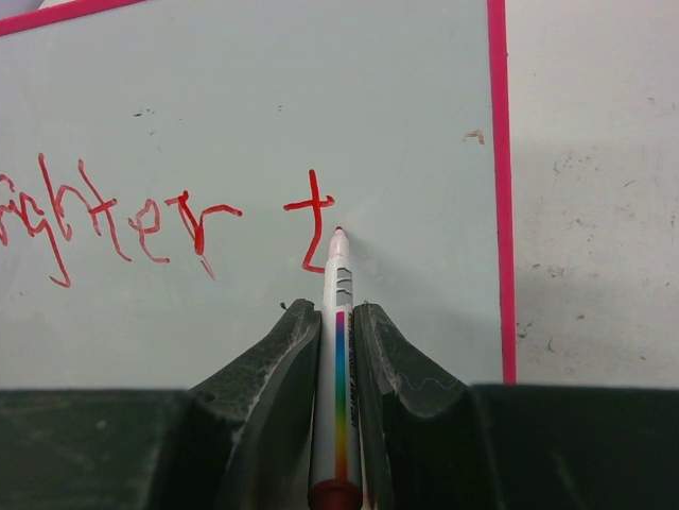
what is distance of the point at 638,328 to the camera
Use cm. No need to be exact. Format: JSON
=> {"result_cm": 29}
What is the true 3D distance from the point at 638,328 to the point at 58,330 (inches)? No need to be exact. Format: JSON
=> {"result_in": 14}
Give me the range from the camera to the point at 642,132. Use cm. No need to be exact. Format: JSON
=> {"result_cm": 35}
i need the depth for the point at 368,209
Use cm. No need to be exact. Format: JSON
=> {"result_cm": 19}
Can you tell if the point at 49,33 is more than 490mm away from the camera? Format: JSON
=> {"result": false}
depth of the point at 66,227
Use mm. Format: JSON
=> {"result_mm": 233}
